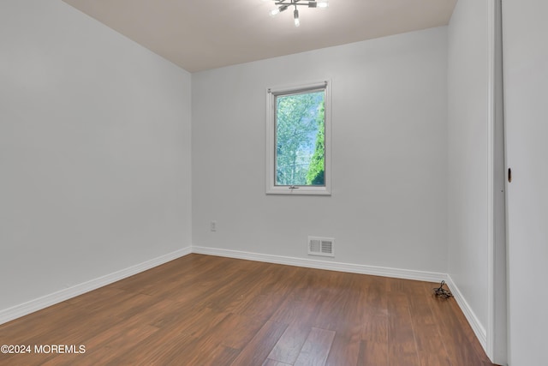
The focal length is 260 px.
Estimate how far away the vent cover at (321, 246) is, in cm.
297.7
